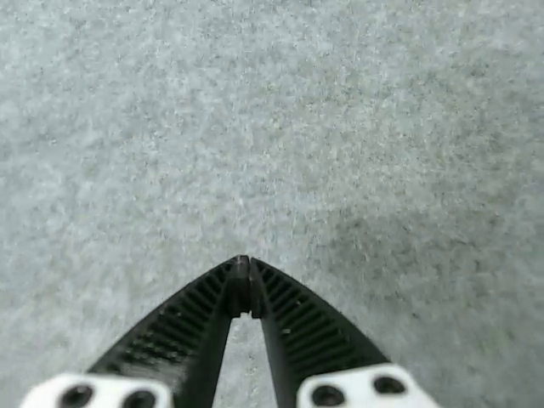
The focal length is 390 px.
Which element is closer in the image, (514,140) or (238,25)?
(514,140)

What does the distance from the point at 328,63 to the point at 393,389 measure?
7.17 inches

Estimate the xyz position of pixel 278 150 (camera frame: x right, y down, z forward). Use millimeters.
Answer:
(8, -26, 207)

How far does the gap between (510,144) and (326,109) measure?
9.2cm

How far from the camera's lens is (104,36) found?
0.24 meters

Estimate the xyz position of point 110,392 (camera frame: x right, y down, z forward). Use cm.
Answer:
(-2.8, 3.5, 7.1)

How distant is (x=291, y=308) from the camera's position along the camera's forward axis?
10.3cm

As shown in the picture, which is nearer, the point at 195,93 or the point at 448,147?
the point at 448,147

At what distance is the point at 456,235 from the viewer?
18.2cm

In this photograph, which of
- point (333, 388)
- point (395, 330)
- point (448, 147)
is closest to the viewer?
point (333, 388)

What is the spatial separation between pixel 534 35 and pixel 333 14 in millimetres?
109

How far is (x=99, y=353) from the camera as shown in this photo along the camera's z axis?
0.18 metres

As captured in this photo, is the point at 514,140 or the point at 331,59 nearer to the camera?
the point at 514,140

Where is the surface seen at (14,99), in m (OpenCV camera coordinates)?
(-0.149, -0.060, 0.232)

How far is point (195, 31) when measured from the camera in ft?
0.76

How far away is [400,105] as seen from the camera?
204 mm

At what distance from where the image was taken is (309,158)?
0.664 feet

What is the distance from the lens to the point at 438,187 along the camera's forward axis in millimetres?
189

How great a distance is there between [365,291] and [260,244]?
0.05 metres

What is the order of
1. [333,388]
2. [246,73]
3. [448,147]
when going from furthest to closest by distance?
[246,73] > [448,147] > [333,388]

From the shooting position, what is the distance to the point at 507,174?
18.6 centimetres

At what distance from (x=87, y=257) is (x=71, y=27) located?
151mm

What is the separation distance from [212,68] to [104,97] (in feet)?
0.21
